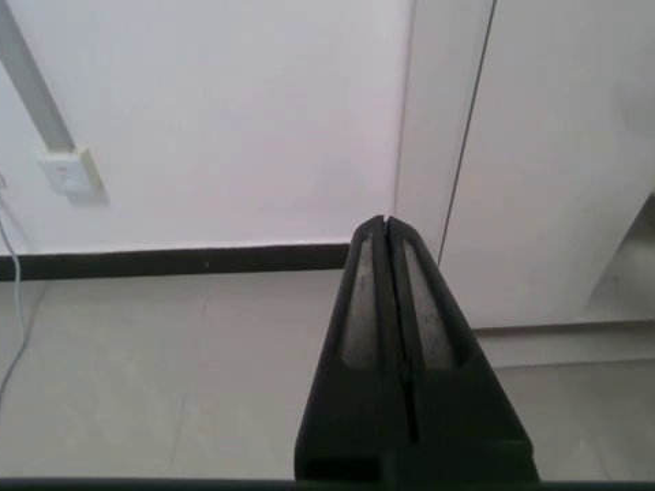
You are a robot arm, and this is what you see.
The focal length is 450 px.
straight-line distance the spot at (614, 375) to the spot at (599, 26) (metres): 0.696
estimated depth of the spot at (311, 157) (metres): 0.815
more distant of the spot at (204, 464) / the spot at (466, 128): spot at (204, 464)
shallower of the spot at (167, 90) and the spot at (599, 26): spot at (599, 26)
